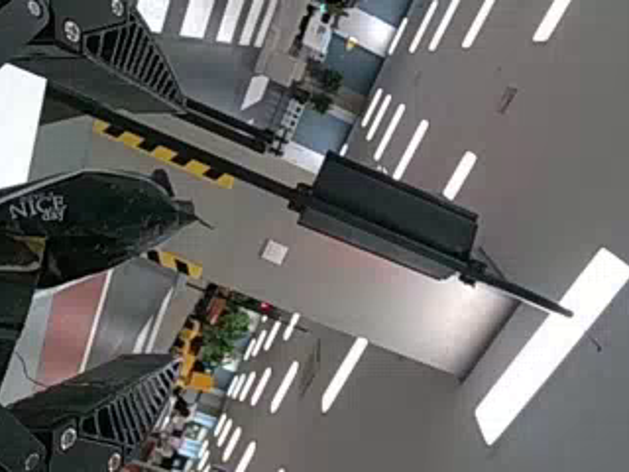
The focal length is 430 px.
What is the true 3D distance from point (443, 85) to point (535, 203)?
a. 3.82 m b. 2.25 m
a
Is point (462, 179) or point (488, 295) the nearer one?
a. point (462, 179) b. point (488, 295)
b
the depth at point (136, 146)?
a. 2.22 m b. 1.44 m
a
